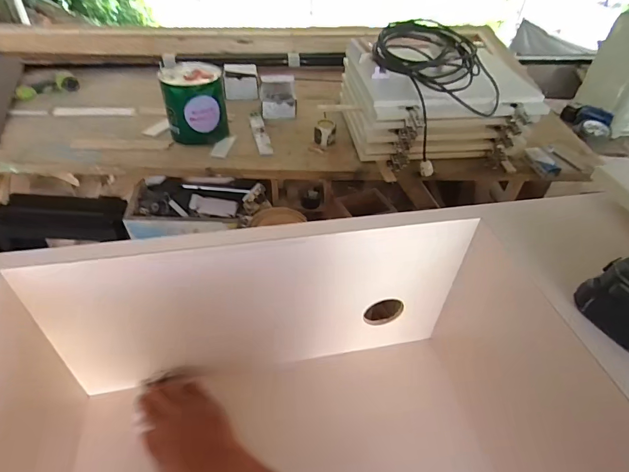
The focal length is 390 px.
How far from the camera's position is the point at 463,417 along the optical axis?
0.56 metres

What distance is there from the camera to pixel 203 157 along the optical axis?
4.025ft

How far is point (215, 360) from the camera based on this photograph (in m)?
0.69

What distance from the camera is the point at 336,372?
0.68 meters

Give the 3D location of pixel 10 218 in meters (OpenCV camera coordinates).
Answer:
(-1.018, -0.059, 1.310)

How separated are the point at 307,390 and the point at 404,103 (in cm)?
80.5

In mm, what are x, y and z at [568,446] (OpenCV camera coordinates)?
(269, 223, 413)

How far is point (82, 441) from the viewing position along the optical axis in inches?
21.49

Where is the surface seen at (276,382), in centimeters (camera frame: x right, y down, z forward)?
(-6.8, 26.1, 69.6)

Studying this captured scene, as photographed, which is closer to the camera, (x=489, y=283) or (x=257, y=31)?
(x=489, y=283)

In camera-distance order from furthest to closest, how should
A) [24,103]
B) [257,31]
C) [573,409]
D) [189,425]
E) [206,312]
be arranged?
[257,31] → [24,103] → [206,312] → [189,425] → [573,409]

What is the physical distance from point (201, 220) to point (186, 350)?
0.65 meters

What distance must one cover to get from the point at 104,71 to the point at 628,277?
6.079ft

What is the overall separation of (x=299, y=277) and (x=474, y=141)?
865 mm

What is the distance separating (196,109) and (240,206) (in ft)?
1.06

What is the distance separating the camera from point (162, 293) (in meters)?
0.67

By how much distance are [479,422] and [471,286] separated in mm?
188

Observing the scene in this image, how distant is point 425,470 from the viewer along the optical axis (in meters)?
0.57

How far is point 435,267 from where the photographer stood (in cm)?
65.0

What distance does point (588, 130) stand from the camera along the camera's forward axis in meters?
1.49

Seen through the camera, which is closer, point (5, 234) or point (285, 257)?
point (285, 257)

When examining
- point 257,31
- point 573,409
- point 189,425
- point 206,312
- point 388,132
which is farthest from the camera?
point 257,31

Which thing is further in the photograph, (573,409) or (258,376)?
(258,376)
